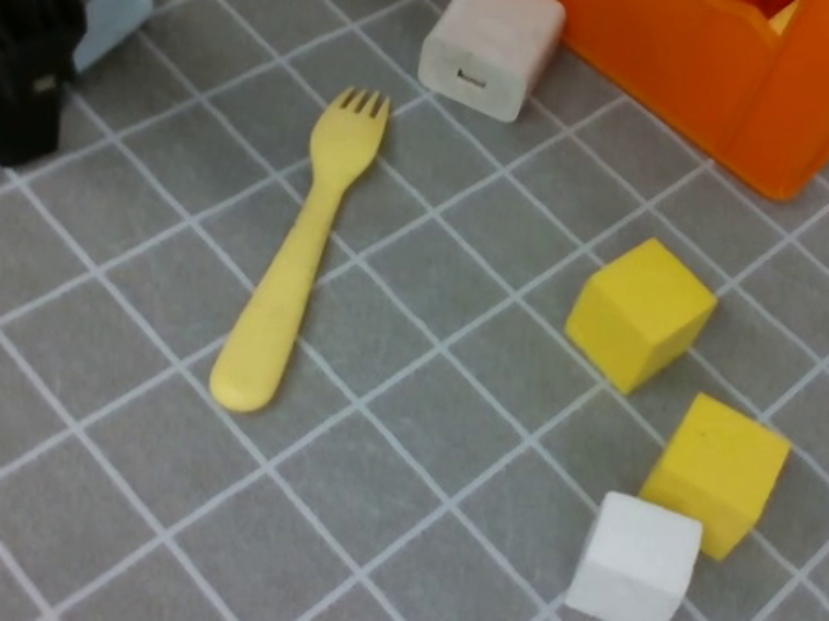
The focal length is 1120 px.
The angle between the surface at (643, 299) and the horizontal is 2 degrees.
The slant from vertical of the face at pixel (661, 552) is 86 degrees.
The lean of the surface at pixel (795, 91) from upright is 0 degrees.
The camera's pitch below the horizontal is 56 degrees.
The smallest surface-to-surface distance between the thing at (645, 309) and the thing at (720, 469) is 23 mm.
